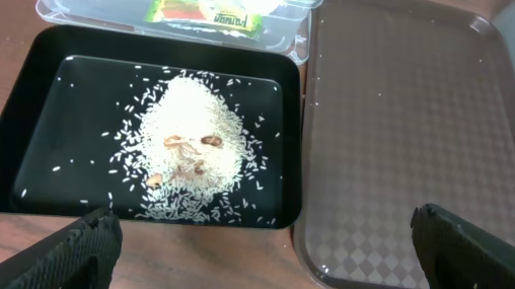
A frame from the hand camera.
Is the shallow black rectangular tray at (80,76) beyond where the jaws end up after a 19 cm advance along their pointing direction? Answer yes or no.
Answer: yes
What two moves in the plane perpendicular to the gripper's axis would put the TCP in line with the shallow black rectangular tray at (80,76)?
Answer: left by 199 mm, then down by 54 mm
